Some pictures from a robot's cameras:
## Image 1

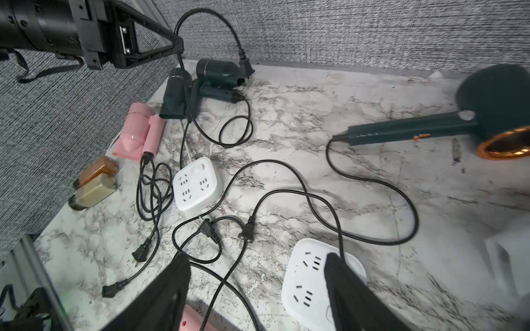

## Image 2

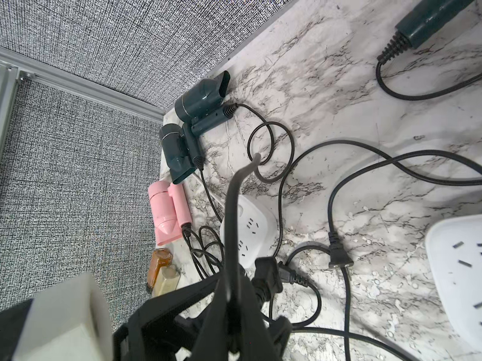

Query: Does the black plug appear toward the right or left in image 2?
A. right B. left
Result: A
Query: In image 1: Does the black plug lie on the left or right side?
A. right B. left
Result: B
